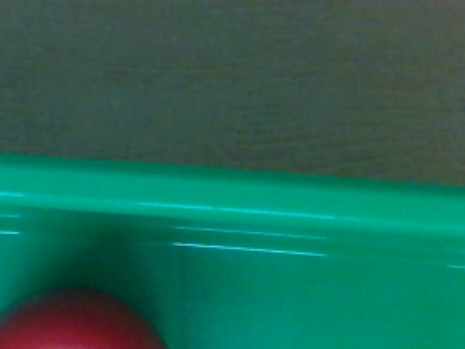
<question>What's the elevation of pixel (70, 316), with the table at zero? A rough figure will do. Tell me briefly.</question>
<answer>Pixel (70, 316) is 57 millimeters above the table.</answer>
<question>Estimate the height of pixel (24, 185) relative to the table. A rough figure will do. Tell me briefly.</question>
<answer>Relative to the table, the height of pixel (24, 185) is 129 millimeters.</answer>
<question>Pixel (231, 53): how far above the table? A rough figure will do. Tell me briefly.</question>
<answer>Measured up from the table, pixel (231, 53) is at 0 millimeters.</answer>
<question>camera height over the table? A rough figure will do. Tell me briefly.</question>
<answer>The lens's height over the table is 402 millimeters.</answer>
